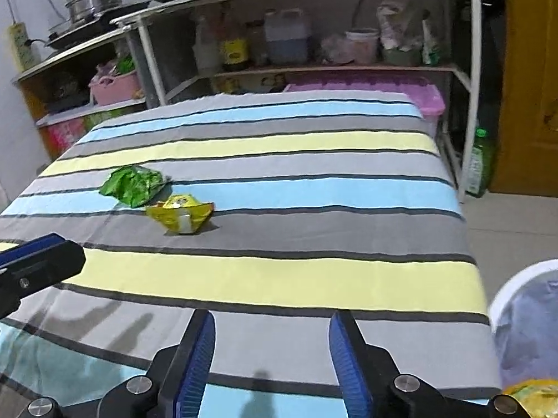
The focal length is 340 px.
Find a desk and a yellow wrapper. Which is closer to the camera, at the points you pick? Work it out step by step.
Desk: pixel (272, 273), depth ≈ 23.7 cm
Yellow wrapper: pixel (182, 212), depth ≈ 26.7 cm
Compare the depths: 23.7 < 26.7
Answer: desk
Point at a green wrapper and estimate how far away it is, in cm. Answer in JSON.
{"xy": [132, 184], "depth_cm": 33.3}
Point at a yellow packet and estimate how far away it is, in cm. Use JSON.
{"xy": [541, 398], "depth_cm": 23.0}
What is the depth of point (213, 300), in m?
0.23
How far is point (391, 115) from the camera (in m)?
0.41
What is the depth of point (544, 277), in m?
0.23
